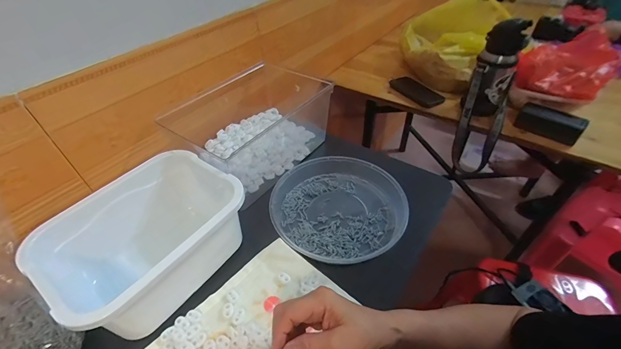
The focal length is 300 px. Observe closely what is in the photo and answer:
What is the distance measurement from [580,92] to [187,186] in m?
0.89

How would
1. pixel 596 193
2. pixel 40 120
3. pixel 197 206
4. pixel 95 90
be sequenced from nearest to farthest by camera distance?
pixel 40 120 < pixel 95 90 < pixel 197 206 < pixel 596 193

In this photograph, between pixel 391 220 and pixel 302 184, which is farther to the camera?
pixel 302 184

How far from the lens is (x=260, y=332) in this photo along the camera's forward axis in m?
0.40

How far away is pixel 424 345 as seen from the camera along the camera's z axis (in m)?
0.34

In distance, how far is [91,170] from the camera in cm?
50.5

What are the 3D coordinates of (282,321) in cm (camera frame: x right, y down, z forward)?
(-2.9, 15.5, 31.4)

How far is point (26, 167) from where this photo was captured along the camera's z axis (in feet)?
1.40

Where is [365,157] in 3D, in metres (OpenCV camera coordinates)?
(0.132, -0.041, 0.710)

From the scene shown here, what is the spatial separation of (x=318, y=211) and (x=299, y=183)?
79mm

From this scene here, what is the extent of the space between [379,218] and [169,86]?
466 millimetres

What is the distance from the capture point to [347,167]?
61.1 centimetres

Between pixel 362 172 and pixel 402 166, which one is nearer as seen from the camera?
pixel 362 172

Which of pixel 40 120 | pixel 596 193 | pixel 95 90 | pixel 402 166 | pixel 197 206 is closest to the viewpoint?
pixel 40 120

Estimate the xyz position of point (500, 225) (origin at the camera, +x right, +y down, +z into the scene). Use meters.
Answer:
(0.833, 0.223, 1.305)

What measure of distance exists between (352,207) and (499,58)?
51.8 cm

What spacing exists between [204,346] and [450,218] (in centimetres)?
136.9

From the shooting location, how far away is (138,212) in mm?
495

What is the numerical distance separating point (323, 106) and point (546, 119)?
1.791 ft

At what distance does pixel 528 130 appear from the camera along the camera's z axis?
0.74 metres

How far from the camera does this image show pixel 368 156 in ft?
2.33

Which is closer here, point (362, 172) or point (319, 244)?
point (319, 244)

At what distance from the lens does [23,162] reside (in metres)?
0.42
